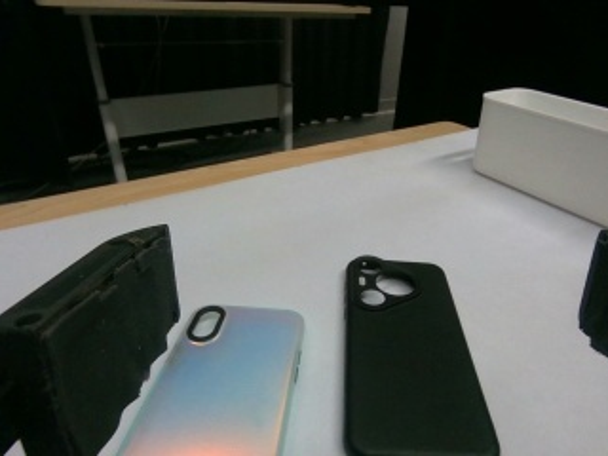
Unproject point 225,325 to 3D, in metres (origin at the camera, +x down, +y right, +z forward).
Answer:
(0.061, -0.049, 0.264)

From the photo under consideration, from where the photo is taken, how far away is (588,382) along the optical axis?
237mm

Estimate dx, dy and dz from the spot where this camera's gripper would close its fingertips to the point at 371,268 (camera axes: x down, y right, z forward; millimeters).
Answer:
(25, 34, 213)

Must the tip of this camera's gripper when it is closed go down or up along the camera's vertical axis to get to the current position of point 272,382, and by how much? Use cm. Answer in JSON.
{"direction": "down", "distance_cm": 7.8}

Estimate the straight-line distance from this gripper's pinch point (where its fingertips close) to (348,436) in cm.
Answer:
13.1

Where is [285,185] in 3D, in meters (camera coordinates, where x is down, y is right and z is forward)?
(-0.048, -0.019, 0.465)

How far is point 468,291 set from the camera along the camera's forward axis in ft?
1.020

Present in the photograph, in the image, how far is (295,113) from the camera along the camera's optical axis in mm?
2522

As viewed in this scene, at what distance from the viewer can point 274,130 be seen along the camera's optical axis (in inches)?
97.00

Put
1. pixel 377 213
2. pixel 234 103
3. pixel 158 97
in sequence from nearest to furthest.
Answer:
pixel 377 213
pixel 158 97
pixel 234 103

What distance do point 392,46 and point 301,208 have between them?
2.582m

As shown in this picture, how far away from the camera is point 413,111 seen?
5.170 ft

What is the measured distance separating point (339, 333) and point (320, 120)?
8.128 feet

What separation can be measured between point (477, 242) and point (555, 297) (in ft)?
0.279

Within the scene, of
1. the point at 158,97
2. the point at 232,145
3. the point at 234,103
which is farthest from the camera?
the point at 232,145

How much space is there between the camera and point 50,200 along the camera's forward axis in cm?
46.1

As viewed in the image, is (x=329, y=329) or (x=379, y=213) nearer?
(x=329, y=329)

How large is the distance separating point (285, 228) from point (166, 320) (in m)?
0.299

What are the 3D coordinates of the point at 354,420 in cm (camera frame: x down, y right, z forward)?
(9.8, 2.6, 20.8)

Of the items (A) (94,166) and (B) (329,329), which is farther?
(A) (94,166)

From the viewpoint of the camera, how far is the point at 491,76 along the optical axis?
4.015 feet

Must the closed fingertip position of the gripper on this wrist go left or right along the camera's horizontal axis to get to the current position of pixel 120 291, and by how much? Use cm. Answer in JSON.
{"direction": "left", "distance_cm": 5.0}

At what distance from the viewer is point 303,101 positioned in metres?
2.505

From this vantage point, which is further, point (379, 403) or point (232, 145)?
point (232, 145)

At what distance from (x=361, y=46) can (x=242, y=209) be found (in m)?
2.418

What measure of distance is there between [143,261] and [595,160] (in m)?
0.445

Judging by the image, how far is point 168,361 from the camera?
9.54 inches
